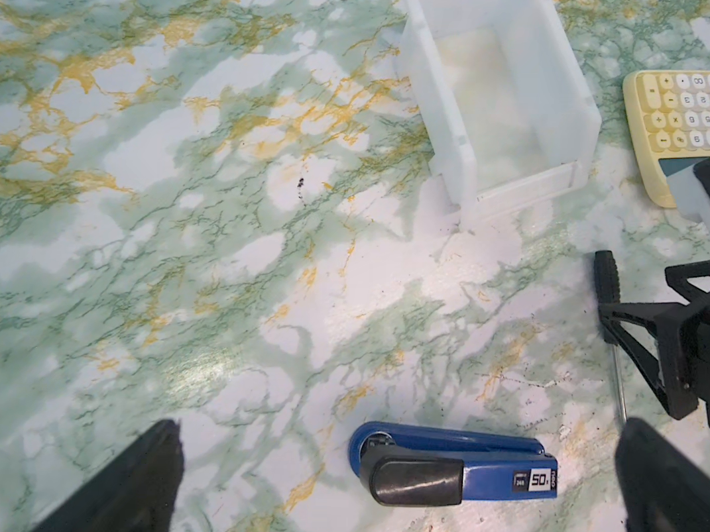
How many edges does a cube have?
A cube has twelve edges.

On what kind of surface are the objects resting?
The objects are resting on a surface with a marble-like pattern in white, green and yellow.

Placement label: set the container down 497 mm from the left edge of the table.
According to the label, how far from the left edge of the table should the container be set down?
The label states that the container should be set down 497 mm from the left edge of the table.

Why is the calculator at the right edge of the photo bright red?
The calculator is not red; it is yellow.

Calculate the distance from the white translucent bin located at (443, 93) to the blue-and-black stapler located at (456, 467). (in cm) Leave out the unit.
23.9

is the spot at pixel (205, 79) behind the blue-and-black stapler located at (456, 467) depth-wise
Yep.

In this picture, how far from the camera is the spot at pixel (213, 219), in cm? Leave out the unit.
36.2

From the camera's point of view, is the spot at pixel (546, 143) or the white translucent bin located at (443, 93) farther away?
spot at pixel (546, 143)

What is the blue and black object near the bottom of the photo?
It is a stapler.

